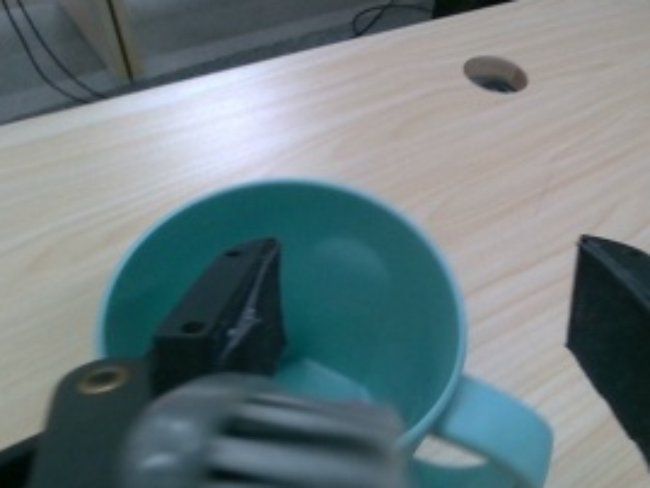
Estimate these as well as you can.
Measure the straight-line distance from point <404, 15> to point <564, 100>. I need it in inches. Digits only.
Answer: 62.5
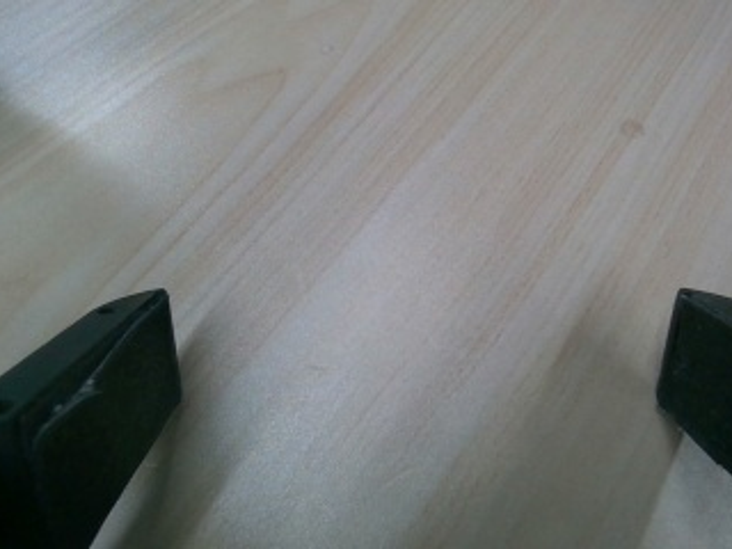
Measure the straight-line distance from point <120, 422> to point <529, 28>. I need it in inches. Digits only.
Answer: 5.8
